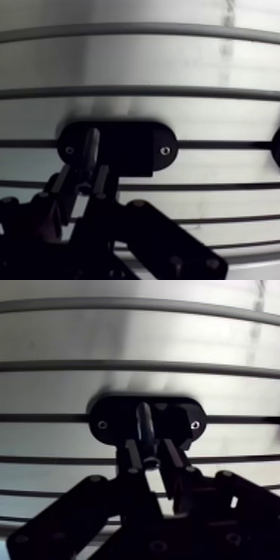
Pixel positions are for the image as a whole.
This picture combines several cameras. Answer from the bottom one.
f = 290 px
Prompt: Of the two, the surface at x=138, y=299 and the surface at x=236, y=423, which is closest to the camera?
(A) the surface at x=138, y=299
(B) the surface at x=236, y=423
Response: A

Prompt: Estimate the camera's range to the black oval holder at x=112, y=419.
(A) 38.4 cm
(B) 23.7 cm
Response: B

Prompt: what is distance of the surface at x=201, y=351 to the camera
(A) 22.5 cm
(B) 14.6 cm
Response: A

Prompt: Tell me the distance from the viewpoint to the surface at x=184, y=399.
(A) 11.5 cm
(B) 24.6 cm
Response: B

